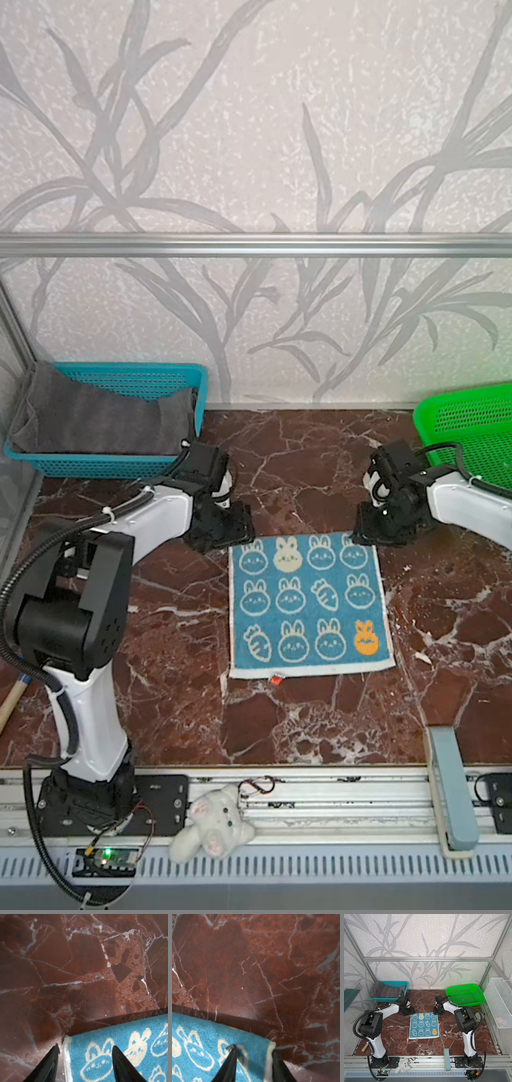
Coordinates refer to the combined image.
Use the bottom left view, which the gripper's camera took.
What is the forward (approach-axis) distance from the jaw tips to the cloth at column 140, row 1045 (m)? Roughly 0.034 m
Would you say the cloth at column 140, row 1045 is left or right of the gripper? Right
